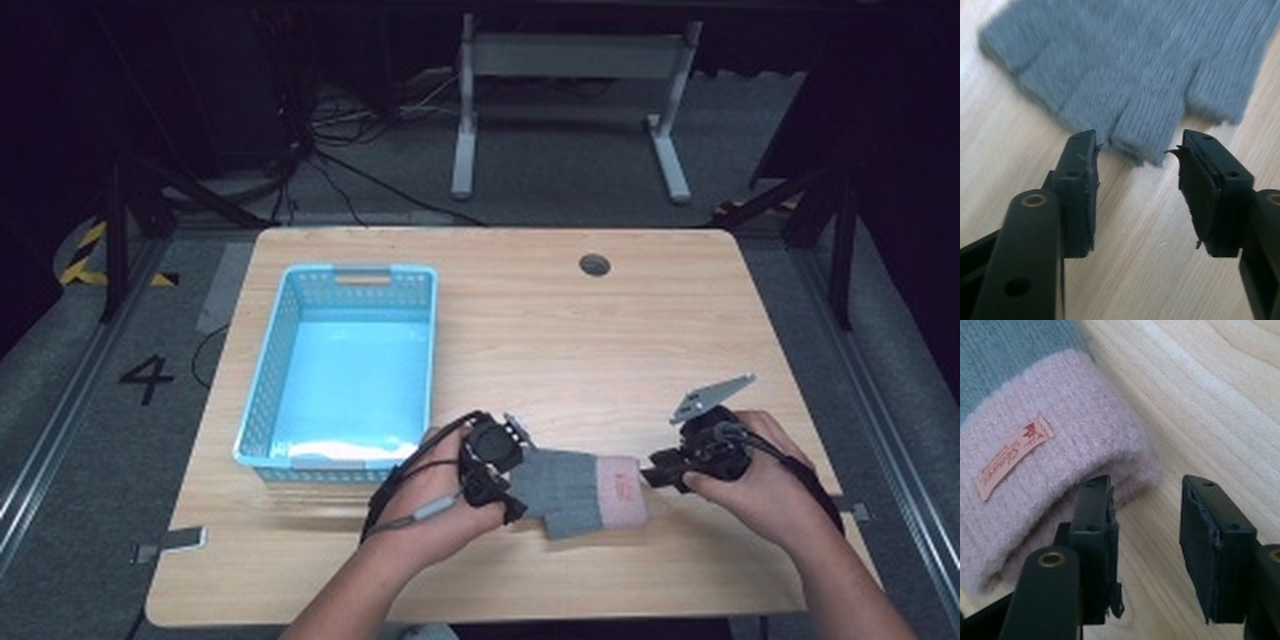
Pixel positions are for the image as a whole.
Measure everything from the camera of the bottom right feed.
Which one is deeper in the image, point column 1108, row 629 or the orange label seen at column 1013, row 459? Point column 1108, row 629
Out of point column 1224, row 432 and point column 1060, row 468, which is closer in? Point column 1060, row 468
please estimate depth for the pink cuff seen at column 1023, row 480 10.3 centimetres
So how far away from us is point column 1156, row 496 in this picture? 13.8 centimetres
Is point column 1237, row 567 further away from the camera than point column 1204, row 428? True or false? False
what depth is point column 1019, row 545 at 9.8 centimetres
